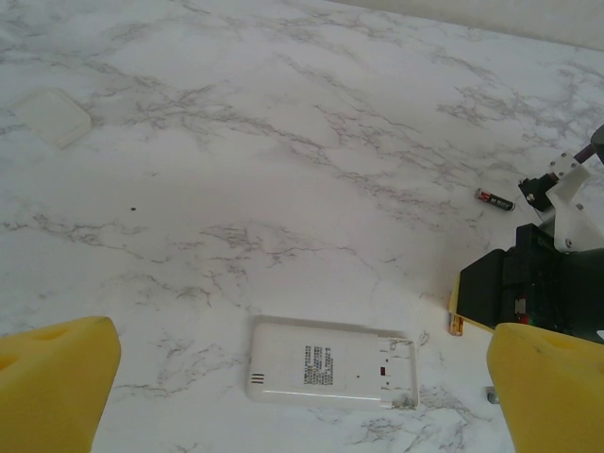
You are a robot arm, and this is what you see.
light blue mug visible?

no

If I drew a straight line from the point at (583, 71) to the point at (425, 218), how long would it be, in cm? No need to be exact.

43 centimetres

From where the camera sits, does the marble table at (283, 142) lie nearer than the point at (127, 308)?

no

